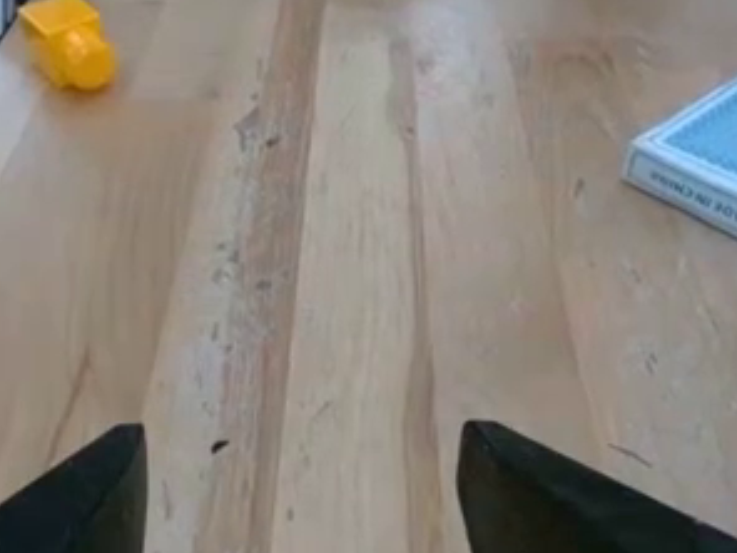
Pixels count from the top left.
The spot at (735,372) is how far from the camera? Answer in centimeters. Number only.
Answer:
27.5
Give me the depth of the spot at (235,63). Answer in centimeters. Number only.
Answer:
41.7
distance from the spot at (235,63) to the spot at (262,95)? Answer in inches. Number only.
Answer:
1.5
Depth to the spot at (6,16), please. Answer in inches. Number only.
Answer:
17.5
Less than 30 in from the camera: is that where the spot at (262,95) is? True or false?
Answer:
True.
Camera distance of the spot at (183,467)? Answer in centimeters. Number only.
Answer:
23.9
